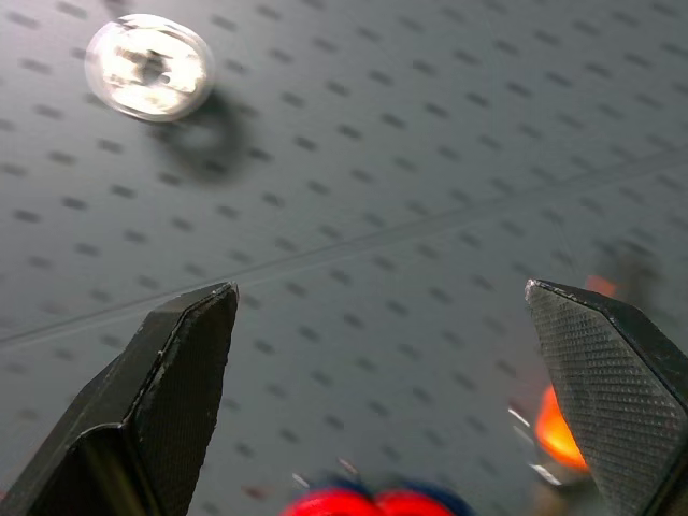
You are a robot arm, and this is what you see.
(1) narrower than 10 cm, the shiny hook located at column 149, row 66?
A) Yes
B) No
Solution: A
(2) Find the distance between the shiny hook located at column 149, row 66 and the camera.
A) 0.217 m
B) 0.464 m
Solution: A
